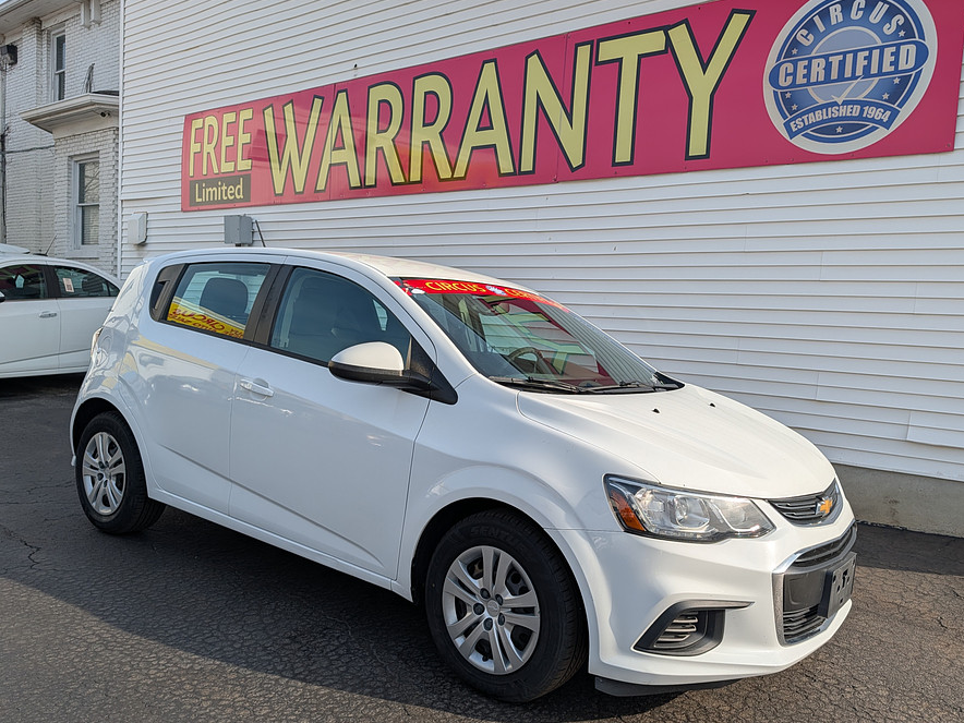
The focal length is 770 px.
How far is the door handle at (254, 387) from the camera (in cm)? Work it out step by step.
Edges: (239, 380), (273, 395)
Actual span ≈ 15.5 cm
Span in pixels = √((273 - 239)² + (395 - 380)²) = 37 px
Distance = focal length · actual span / span in pixels = 770 · 15.5 / 37 = 322.6 cm
